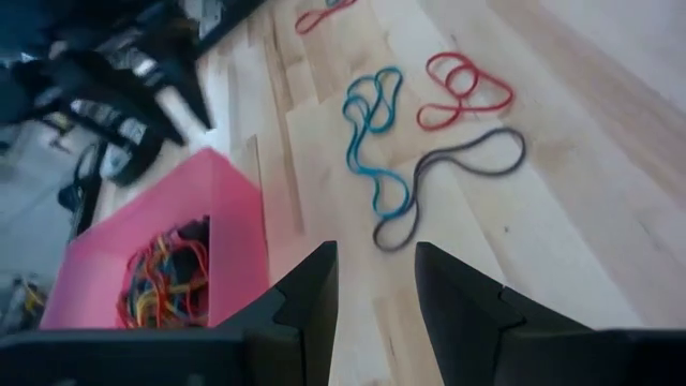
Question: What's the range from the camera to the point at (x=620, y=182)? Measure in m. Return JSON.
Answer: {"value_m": 0.190}

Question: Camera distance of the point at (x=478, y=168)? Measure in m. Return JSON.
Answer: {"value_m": 0.239}

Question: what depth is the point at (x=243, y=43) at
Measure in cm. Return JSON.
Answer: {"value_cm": 52.6}

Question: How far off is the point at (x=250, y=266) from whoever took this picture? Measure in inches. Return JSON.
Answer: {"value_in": 11.3}

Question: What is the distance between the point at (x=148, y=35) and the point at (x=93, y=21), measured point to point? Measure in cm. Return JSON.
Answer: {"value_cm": 3.3}

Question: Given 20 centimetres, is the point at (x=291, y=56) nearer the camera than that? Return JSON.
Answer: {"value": false}

